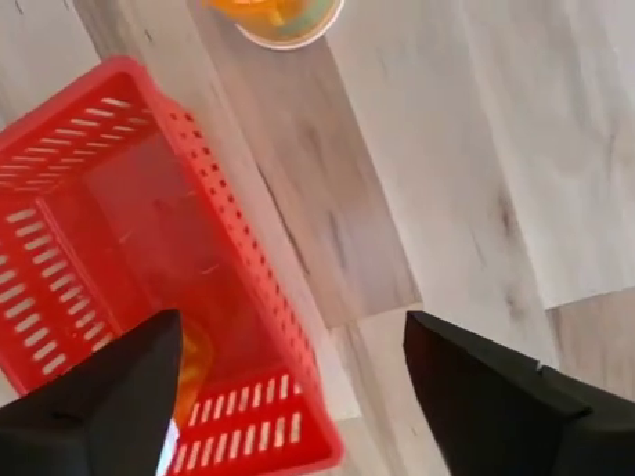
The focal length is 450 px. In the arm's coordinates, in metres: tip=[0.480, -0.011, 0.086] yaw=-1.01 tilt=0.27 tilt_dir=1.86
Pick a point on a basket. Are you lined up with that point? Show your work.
Basket: pixel (14, 194)
Spot straight below the gripper: (333, 236)
Offset right in the picture: about -0.135 m
Offset up in the picture: about 0.016 m
Picture right, in the arm's axes = (cos(yaw), sin(yaw)) = (cos(-1.01), sin(-1.01)) = (0.532, -0.847)
Picture up, in the arm's axes = (-sin(yaw), cos(yaw)) = (0.847, 0.532)
Move = offset right * picture right + offset up * picture up = -0.135 * (0.532, -0.847) + 0.016 * (0.847, 0.532) = (-0.058, 0.123) m
Target = tip + move = (0.480, -0.011) + (-0.058, 0.123) = (0.422, 0.112) m
Distance to move = sqrt((-0.058)^2 + 0.123^2) = 0.136 m
Lined up (within 0.02 m)? 0.136 >= 0.02, so no
